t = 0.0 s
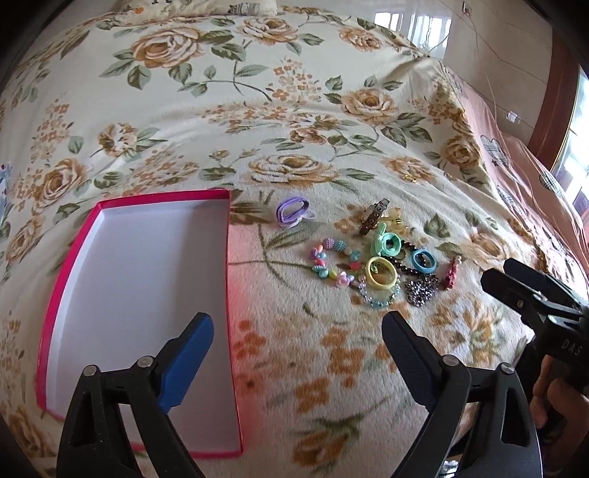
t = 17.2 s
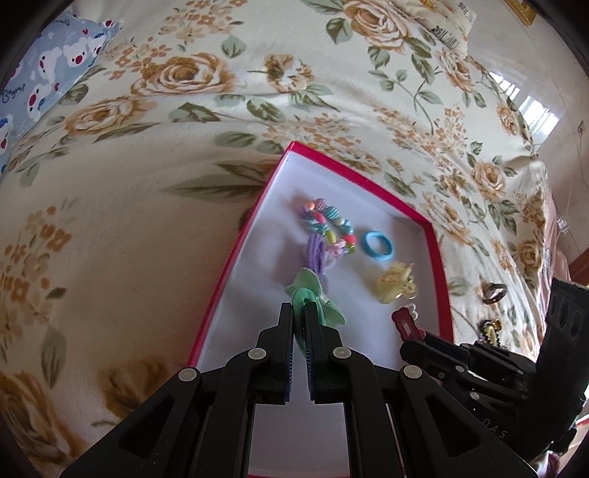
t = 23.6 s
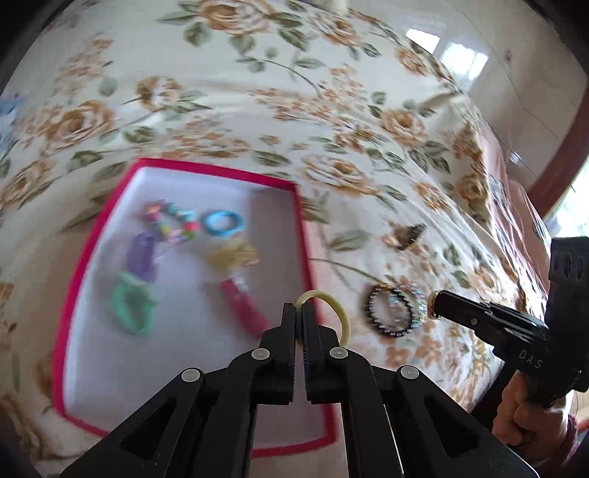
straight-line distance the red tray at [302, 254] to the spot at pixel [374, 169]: 0.323 meters
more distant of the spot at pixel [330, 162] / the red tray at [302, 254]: The spot at pixel [330, 162]
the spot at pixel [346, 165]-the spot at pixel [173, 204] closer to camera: The spot at pixel [173, 204]
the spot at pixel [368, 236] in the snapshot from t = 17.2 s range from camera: 0.234 meters
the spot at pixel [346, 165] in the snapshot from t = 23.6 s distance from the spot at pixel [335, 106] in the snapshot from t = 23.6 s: 0.234 meters
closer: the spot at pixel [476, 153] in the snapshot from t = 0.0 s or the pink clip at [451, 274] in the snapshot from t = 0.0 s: The pink clip at [451, 274] in the snapshot from t = 0.0 s
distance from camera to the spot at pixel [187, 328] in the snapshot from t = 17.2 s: 0.124 meters
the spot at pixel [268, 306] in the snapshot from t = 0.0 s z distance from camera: 0.208 meters
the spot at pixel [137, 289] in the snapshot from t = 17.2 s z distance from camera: 0.124 meters
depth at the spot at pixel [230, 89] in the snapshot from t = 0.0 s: 0.416 meters
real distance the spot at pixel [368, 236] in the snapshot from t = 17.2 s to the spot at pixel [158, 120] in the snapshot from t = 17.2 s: 0.312 meters
